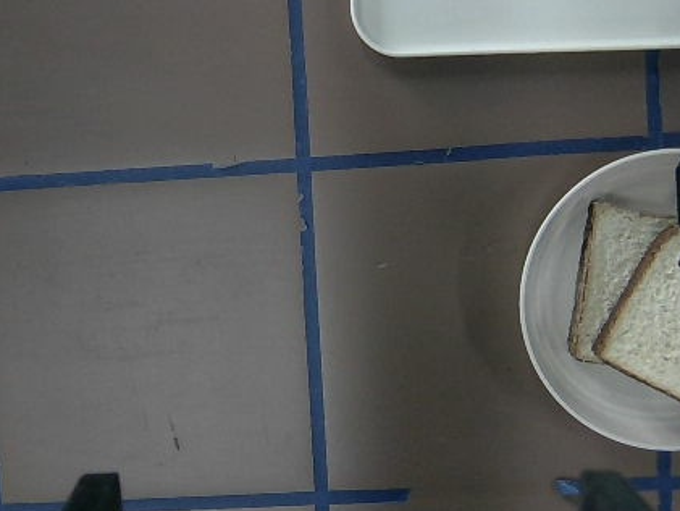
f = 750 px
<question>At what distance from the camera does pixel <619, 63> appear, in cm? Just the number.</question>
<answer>52.0</answer>
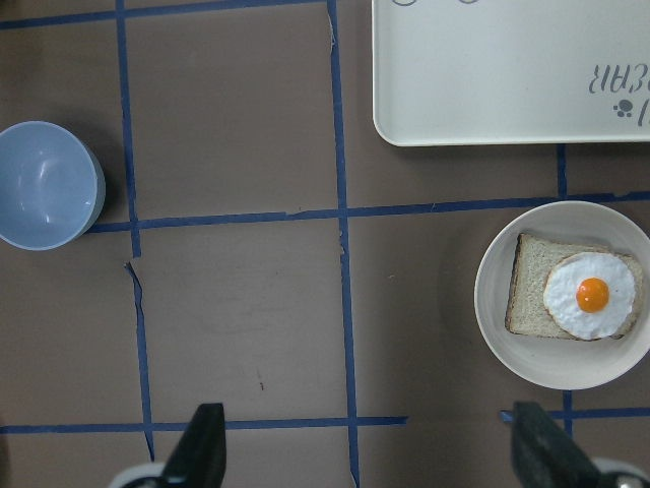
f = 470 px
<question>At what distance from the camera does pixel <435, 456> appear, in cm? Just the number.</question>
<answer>53.5</answer>
